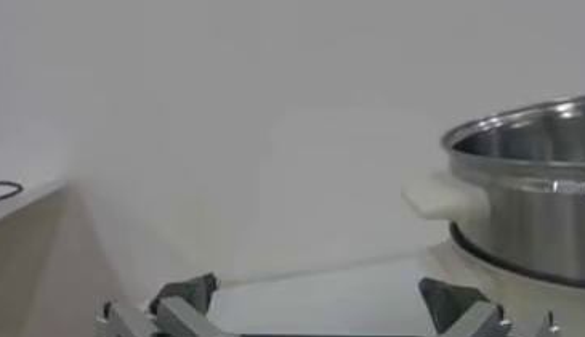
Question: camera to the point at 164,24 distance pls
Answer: Approximately 716 millimetres

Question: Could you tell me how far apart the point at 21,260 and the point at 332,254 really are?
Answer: Approximately 453 millimetres

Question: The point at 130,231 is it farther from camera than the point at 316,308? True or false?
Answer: True

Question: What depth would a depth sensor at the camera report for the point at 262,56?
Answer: Approximately 718 millimetres

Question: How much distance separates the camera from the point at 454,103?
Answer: Approximately 718 millimetres

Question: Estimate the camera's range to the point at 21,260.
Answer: Approximately 774 millimetres

